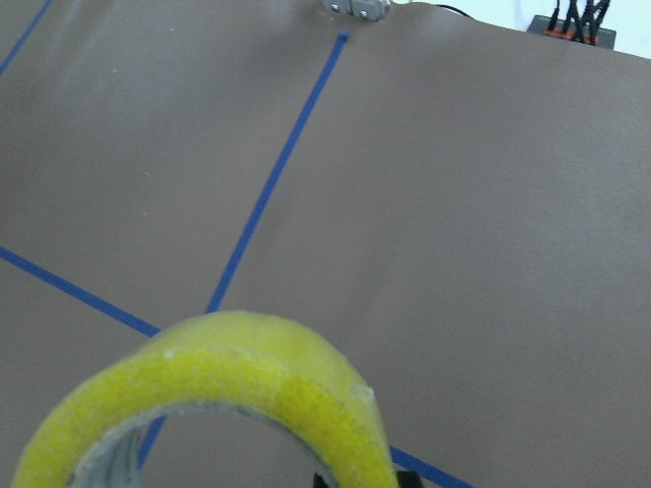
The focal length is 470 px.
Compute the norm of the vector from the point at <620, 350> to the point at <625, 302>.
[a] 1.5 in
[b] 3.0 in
[a] 1.5 in
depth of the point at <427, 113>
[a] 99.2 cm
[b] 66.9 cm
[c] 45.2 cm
[c] 45.2 cm
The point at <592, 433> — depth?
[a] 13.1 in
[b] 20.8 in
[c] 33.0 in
[a] 13.1 in
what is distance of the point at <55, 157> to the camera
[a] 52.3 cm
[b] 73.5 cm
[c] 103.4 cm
[a] 52.3 cm
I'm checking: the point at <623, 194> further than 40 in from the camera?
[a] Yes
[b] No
[b] No
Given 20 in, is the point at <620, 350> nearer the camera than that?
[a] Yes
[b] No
[a] Yes
